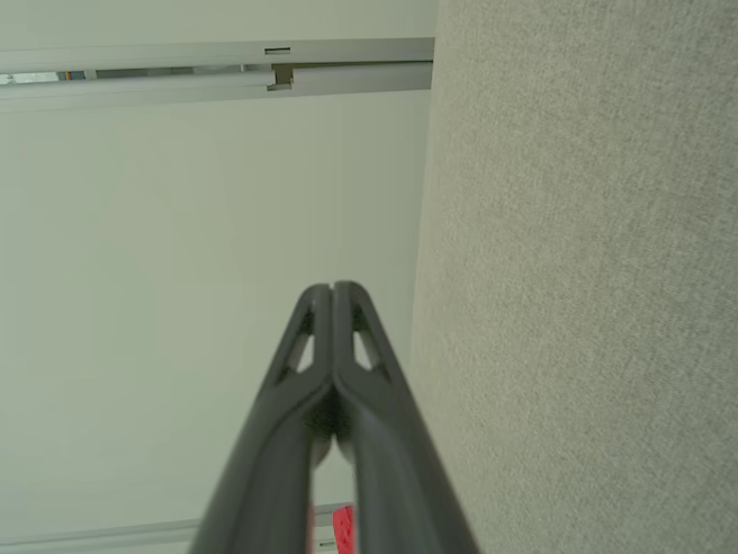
* **the spot at (350, 44) camera depth:** 75.7 cm
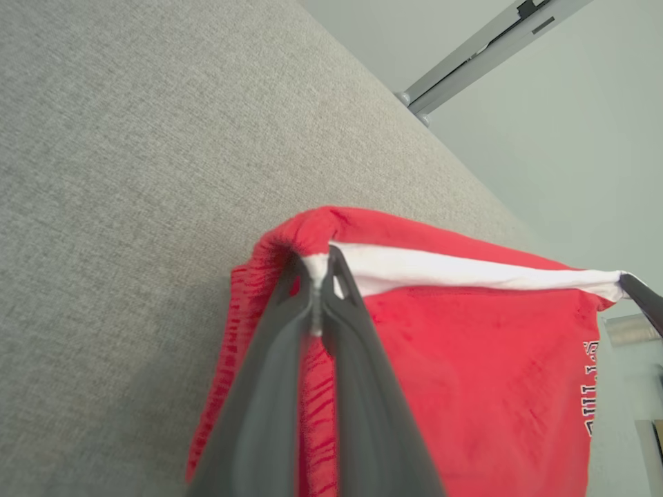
* **the spot at (106, 140) camera depth:** 13.0 cm
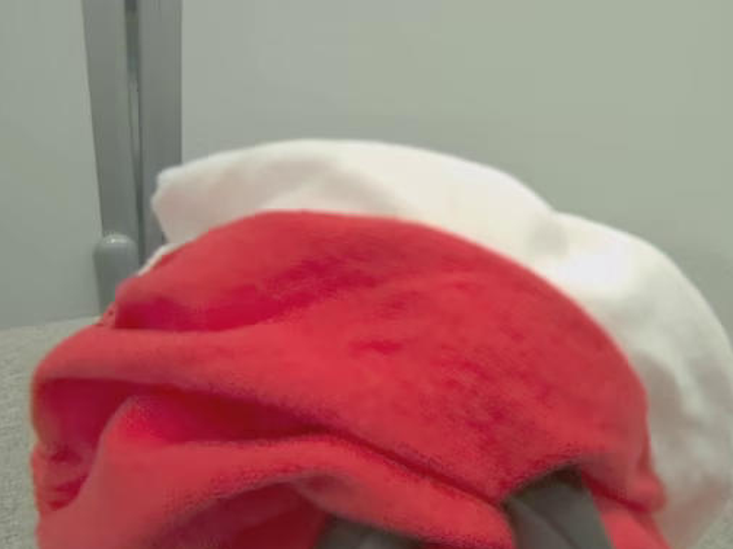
* **the spot at (400, 120) camera depth:** 77.6 cm
